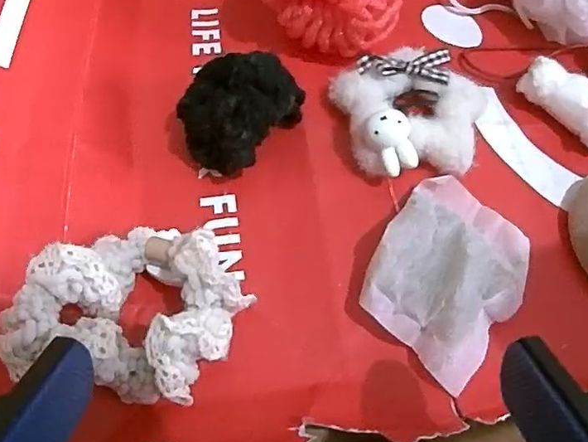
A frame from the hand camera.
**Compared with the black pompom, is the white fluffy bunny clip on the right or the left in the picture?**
right

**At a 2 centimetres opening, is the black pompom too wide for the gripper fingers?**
yes

